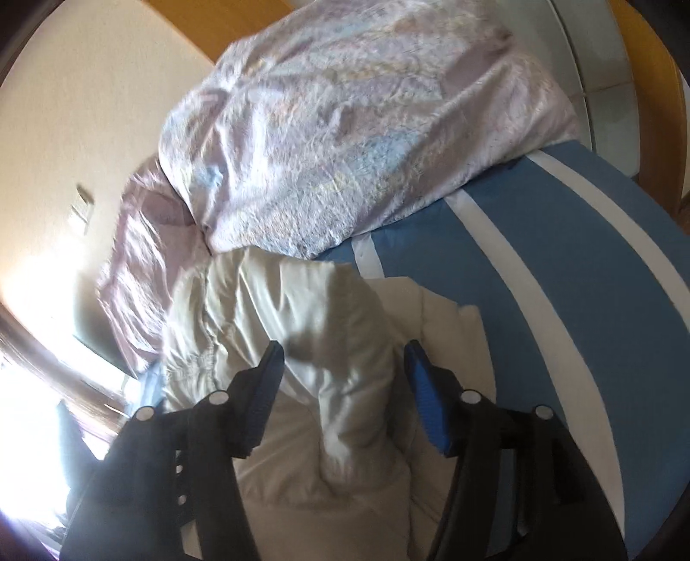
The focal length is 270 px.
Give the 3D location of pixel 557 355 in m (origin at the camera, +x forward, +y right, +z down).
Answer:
(0.130, 0.144, 0.050)

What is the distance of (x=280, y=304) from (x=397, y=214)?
22.6 cm

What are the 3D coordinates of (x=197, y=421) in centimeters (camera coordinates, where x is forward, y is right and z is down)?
(6.0, -4.2, 4.0)

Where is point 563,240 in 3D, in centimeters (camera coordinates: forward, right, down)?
(16.9, 18.9, -3.5)

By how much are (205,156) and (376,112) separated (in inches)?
9.11

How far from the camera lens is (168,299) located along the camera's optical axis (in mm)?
434

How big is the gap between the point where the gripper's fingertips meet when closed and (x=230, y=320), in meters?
0.068

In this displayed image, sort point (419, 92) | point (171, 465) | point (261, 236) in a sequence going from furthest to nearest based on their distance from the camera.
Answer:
1. point (261, 236)
2. point (419, 92)
3. point (171, 465)

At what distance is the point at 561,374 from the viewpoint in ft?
0.400

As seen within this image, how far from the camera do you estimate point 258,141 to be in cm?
27.6

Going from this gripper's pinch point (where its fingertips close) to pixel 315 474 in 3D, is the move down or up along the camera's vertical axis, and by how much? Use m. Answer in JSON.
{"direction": "down", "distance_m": 0.052}

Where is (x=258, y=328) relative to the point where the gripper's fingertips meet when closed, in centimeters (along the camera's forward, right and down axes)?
(0.1, -4.5, -1.3)

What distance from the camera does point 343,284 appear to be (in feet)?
0.375

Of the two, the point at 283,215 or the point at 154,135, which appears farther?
the point at 154,135

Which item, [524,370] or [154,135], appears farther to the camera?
[154,135]

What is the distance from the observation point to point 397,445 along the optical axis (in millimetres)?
108

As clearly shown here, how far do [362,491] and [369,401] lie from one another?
44mm

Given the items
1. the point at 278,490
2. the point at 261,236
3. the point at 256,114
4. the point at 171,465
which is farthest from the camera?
the point at 261,236

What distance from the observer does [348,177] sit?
0.891ft

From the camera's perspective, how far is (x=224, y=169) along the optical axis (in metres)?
0.322

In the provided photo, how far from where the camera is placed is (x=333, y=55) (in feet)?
0.665

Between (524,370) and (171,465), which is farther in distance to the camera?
(524,370)

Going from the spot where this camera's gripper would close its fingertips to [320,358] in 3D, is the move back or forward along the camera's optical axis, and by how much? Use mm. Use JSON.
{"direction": "back", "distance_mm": 20}

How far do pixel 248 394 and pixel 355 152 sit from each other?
0.247 meters

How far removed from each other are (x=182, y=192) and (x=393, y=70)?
354mm

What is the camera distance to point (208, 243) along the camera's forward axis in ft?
1.375

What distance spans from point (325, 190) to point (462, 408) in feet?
0.867
